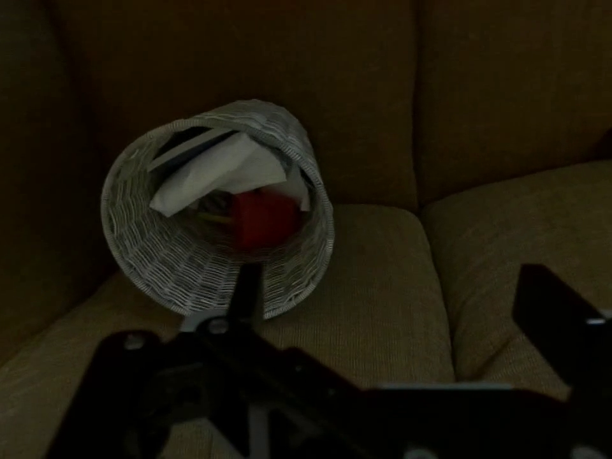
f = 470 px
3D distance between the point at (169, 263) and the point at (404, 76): 45 cm.
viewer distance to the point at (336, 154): 78 cm.
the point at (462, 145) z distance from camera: 76 cm.
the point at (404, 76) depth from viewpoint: 72 cm.
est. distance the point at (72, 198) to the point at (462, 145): 64 cm.
